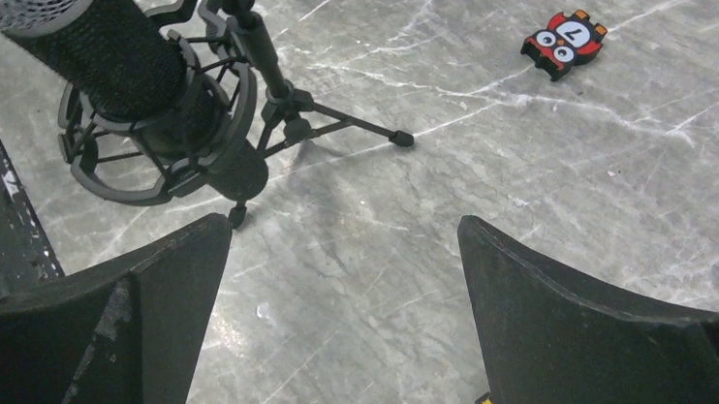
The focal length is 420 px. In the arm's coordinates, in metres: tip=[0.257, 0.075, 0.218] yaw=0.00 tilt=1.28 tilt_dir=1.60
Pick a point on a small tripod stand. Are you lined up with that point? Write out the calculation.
Small tripod stand: pixel (279, 101)
Where the gripper would land if it went straight down: (377, 297)
Gap right in the image ≈ -0.068 m
Gap up in the image ≈ 0.136 m
Image right, in the arm's axes = (cos(yaw), sin(yaw)) = (cos(0.00), sin(0.00)) = (1.000, 0.000)
Image up, in the arm's axes = (-sin(yaw), cos(yaw)) = (0.000, 1.000)
Move = gap right × image right + gap up × image up = -0.068 × (1.000, 0.000) + 0.136 × (0.000, 1.000) = (-0.068, 0.136) m
Target = tip + move = (0.257, 0.075) + (-0.068, 0.136) = (0.189, 0.211) m
Length of the move = √((-0.068)² + 0.136²) = 0.152 m
Lined up (within 0.02 m)? 0.152 ≥ 0.02, so no
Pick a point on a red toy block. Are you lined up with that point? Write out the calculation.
Red toy block: pixel (565, 44)
Where the gripper would land if it went straight down: (377, 297)
Gap right in the image ≈ 0.184 m
Gap up in the image ≈ 0.229 m
Image right, in the arm's axes = (cos(yaw), sin(yaw)) = (cos(0.00), sin(0.00)) = (1.000, 0.000)
Image up, in the arm's axes = (-sin(yaw), cos(yaw)) = (0.000, 1.000)
Move = gap right × image right + gap up × image up = 0.184 × (1.000, 0.000) + 0.229 × (0.000, 1.000) = (0.184, 0.229) m
Target = tip + move = (0.257, 0.075) + (0.184, 0.229) = (0.441, 0.304) m
Length of the move = √(0.184² + 0.229²) = 0.294 m
Lined up (within 0.02 m)? 0.294 ≥ 0.02, so no
